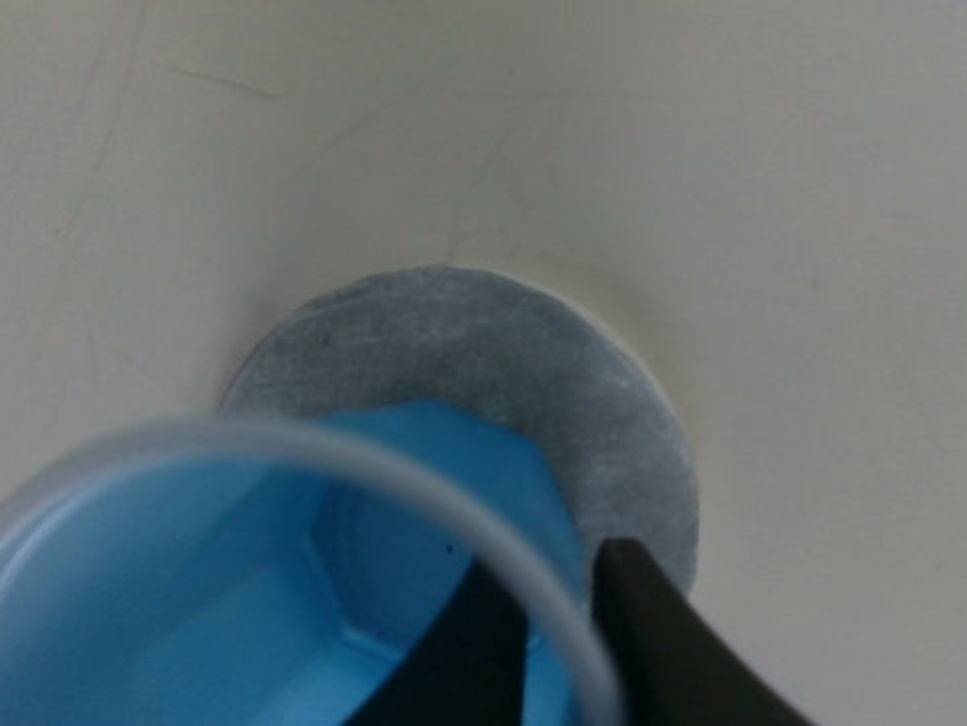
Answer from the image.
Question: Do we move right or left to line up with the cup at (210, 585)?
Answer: left

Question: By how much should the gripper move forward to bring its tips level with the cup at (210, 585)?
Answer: 30 mm

